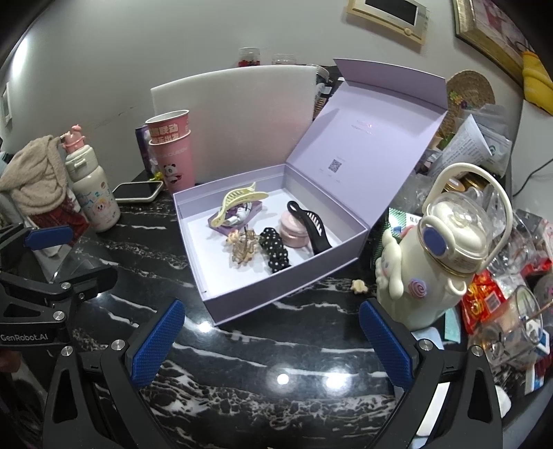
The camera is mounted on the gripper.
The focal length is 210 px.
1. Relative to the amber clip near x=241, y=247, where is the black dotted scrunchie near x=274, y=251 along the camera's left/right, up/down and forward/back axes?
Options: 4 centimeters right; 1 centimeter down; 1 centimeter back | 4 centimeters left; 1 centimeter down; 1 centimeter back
4 centimeters right; 1 centimeter down; 1 centimeter back
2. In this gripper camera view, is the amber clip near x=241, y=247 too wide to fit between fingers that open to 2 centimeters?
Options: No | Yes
Yes
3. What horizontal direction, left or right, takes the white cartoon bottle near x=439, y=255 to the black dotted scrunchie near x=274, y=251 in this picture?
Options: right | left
left
